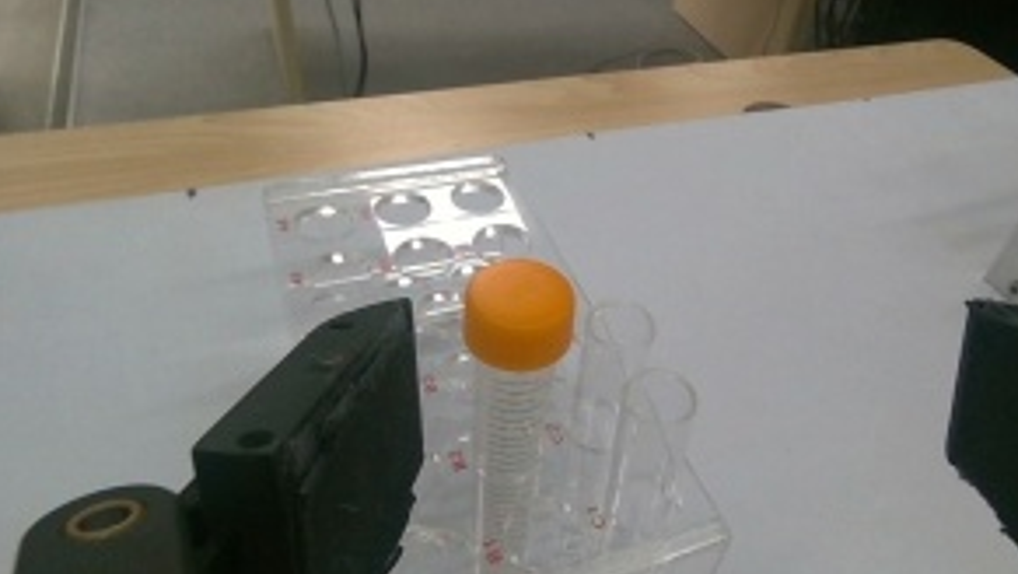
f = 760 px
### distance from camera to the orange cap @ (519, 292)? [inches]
About 5.6 in

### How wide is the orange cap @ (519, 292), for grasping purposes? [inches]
About 0.8 in

